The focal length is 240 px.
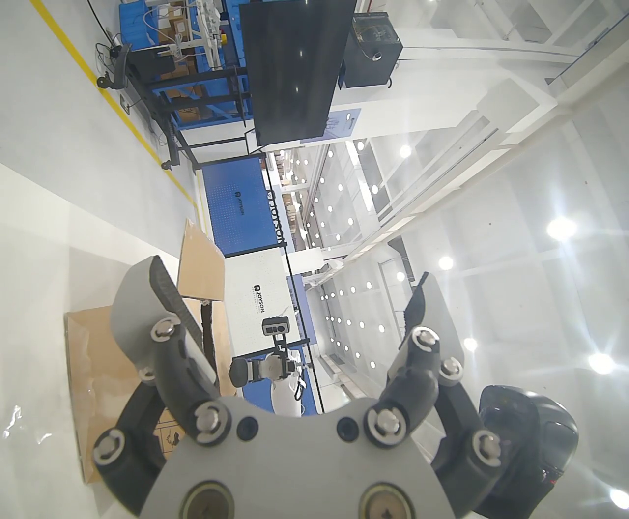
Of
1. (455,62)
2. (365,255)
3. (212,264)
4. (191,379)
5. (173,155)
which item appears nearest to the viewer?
(191,379)

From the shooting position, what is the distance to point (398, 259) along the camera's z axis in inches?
234.70

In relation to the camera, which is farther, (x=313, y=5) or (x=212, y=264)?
(x=313, y=5)

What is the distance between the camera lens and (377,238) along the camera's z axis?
5917 millimetres

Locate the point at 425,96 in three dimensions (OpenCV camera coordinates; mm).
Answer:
(1722, -2310, 3119)

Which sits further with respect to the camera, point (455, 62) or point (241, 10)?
point (455, 62)

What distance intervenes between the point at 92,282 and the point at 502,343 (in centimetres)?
573.6

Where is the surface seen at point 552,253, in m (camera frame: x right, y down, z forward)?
(4.189, -0.166, 3.636)

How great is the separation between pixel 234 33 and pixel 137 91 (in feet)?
4.614

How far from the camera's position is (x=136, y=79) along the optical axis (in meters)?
1.835

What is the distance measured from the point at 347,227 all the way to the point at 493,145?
12.029 ft

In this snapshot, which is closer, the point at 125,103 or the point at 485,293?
the point at 125,103

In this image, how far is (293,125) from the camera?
252.2cm

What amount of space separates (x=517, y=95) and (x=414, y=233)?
115.65 inches

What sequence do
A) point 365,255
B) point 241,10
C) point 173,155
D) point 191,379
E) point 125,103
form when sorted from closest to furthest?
point 191,379 < point 241,10 < point 125,103 < point 173,155 < point 365,255

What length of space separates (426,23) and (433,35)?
1.914 ft

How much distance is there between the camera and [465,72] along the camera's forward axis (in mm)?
3005

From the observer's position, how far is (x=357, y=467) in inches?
1.96

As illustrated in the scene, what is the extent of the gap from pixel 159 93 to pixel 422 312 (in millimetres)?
2941

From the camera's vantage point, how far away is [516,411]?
0.436 metres

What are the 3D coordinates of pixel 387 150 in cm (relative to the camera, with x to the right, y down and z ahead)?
(187.5, -245.5, 500.8)

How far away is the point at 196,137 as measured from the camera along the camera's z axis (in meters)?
2.955

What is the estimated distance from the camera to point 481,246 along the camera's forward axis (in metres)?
4.371
